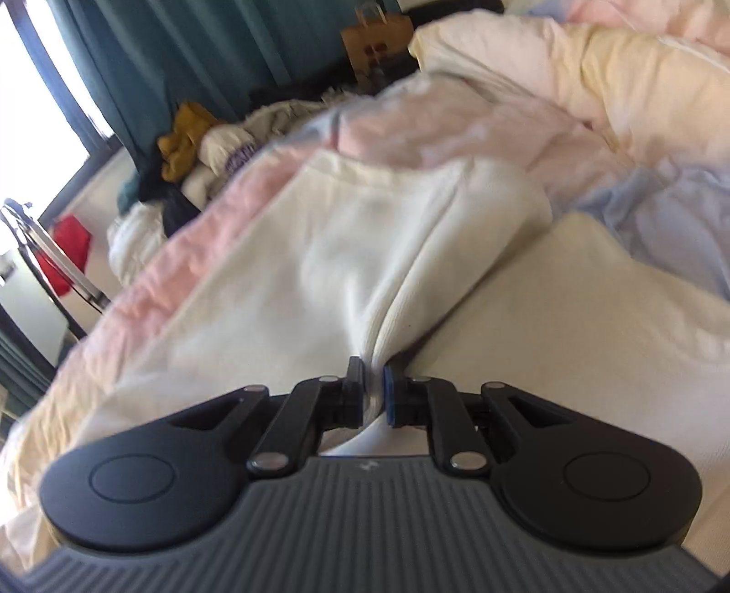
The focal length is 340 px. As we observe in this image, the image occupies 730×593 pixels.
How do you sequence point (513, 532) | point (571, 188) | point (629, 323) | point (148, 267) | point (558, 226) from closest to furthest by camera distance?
point (513, 532) → point (629, 323) → point (558, 226) → point (571, 188) → point (148, 267)

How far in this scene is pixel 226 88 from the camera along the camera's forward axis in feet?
3.666

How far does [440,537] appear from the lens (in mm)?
38

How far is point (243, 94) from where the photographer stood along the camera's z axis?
1164 mm

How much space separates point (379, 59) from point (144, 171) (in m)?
0.966

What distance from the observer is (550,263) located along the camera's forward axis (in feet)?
0.512

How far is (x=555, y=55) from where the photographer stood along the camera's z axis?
0.277 meters

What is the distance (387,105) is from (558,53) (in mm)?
215

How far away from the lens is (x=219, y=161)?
2.665 ft

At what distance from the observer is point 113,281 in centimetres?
113.4

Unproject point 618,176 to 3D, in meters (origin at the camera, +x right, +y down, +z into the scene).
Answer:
(0.190, -0.079, 0.200)

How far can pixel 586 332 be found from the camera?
14.0 cm

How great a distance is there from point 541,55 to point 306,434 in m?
0.427

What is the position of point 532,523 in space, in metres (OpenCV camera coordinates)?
(0.025, 0.037, 0.037)

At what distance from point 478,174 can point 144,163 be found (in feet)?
3.824

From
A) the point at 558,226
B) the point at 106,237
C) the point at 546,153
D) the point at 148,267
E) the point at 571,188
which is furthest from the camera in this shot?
the point at 106,237

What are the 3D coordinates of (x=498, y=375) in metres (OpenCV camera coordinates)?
(0.057, 0.043, 0.140)

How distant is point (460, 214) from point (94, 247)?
4.980 feet

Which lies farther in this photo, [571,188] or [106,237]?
[106,237]

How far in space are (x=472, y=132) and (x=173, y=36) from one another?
4.338 ft

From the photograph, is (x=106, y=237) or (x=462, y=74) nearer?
(x=462, y=74)

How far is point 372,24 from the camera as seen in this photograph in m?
1.033

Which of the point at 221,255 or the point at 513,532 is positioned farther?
the point at 221,255
